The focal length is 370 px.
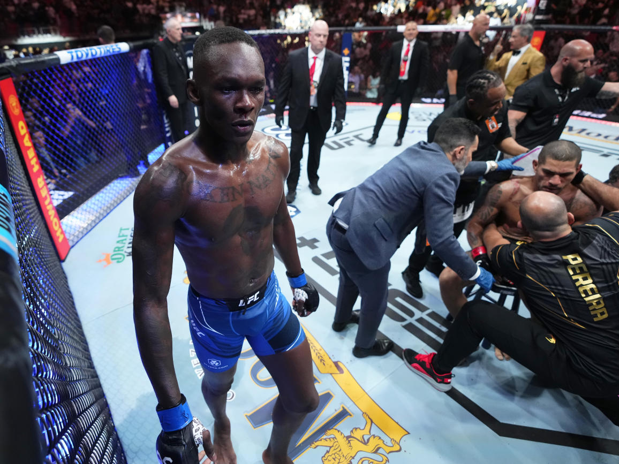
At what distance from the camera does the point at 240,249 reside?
1.35 metres

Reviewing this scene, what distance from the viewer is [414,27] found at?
5396 millimetres

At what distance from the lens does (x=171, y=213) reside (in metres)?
1.14

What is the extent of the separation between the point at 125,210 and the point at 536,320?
4.20 m

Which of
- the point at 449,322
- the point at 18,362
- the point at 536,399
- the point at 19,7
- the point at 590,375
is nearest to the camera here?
the point at 18,362

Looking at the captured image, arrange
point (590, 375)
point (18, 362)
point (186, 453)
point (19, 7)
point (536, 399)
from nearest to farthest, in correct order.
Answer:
point (18, 362) → point (186, 453) → point (590, 375) → point (536, 399) → point (19, 7)

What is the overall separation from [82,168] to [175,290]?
7.68ft

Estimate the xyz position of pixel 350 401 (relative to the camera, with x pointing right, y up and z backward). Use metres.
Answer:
(0.25, -1.01, -2.21)

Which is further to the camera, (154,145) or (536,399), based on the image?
(154,145)

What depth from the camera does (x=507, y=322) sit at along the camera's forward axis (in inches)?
78.5

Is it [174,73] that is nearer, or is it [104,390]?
[104,390]

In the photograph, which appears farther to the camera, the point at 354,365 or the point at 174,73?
the point at 174,73

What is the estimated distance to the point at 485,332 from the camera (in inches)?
80.0

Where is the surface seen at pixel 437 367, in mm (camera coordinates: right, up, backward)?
(780, -825, -2262)

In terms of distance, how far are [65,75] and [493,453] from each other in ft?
15.6

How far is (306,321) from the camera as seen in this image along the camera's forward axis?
2.79 meters

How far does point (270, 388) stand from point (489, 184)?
2355 mm

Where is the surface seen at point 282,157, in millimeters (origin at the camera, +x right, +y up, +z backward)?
(-107, 299, -1497)

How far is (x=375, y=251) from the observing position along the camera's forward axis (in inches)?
80.0

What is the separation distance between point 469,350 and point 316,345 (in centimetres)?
99

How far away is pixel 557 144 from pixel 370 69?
287 inches

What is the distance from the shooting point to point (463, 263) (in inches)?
79.2

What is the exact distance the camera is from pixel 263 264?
148 centimetres
